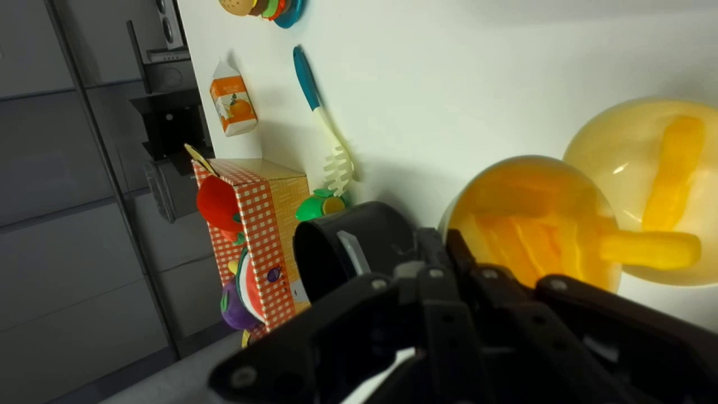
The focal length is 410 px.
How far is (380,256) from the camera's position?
1.048 ft

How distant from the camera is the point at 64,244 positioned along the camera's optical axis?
235.9 centimetres

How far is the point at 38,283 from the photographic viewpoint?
234.2 cm

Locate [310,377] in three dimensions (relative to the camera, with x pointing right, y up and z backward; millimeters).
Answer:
(-11, -37, -87)

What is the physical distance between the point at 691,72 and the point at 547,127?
7.2cm

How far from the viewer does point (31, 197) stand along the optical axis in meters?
2.243

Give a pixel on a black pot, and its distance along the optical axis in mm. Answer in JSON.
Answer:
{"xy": [373, 230], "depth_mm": 335}

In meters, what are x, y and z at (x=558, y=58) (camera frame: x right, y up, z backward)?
(0.108, 0.079, -0.224)

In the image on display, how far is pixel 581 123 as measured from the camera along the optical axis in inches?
8.85

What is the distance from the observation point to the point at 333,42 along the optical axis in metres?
0.387

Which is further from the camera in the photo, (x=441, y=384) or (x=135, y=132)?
(x=135, y=132)

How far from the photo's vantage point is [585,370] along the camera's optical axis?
79 millimetres

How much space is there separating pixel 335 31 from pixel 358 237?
195 mm

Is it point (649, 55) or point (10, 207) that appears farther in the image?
point (10, 207)

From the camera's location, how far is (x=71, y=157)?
2.289m

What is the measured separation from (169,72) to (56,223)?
41.94 inches

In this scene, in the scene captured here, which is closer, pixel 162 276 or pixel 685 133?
pixel 685 133

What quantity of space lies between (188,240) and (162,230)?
0.576 feet

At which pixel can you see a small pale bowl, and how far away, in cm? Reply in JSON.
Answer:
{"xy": [502, 180], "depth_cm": 17.7}
